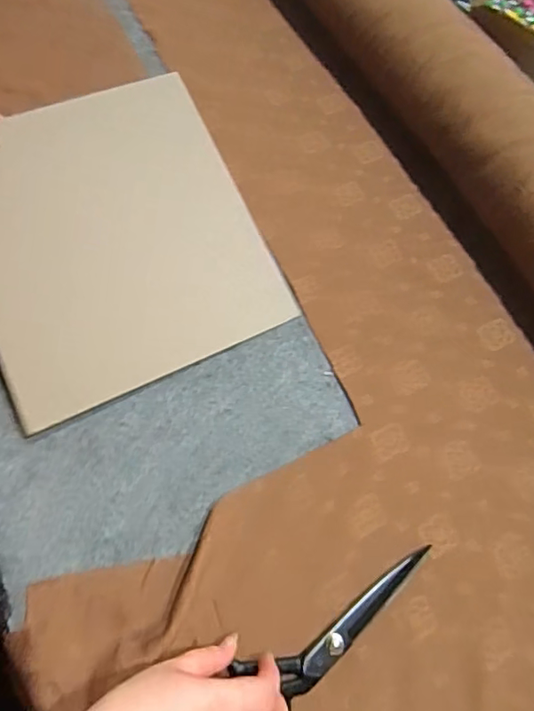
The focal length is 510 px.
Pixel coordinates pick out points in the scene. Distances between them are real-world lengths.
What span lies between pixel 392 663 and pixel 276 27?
0.76 meters

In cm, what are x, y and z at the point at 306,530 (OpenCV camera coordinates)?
(3.4, 15.8, 49.8)

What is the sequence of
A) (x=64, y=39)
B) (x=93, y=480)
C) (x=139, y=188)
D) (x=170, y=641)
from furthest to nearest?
(x=64, y=39) > (x=139, y=188) > (x=93, y=480) > (x=170, y=641)

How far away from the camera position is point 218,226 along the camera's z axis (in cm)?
58.7

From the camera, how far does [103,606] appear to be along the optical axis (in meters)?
0.47

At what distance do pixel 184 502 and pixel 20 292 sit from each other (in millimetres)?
285

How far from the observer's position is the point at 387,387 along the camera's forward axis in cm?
53.9

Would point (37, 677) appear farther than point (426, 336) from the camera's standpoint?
No

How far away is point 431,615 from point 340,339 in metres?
0.26

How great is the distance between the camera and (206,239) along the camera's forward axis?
0.58 m

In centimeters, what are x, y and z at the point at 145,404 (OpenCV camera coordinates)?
(-12.7, 4.8, 53.0)

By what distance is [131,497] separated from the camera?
0.51 metres

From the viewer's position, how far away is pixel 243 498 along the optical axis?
1.645 ft

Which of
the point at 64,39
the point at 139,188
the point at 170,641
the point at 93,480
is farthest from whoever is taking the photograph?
the point at 64,39

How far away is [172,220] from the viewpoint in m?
0.58

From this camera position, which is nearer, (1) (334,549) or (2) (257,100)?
(1) (334,549)

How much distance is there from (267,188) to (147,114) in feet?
0.55

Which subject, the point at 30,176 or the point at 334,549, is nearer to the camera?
the point at 334,549

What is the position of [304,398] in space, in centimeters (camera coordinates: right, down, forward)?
(3.7, 4.2, 53.7)

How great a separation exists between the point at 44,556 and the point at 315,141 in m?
0.55

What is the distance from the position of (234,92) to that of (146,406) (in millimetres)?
426

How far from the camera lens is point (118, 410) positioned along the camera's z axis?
1.729 feet

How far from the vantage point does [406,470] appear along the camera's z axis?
0.52 meters
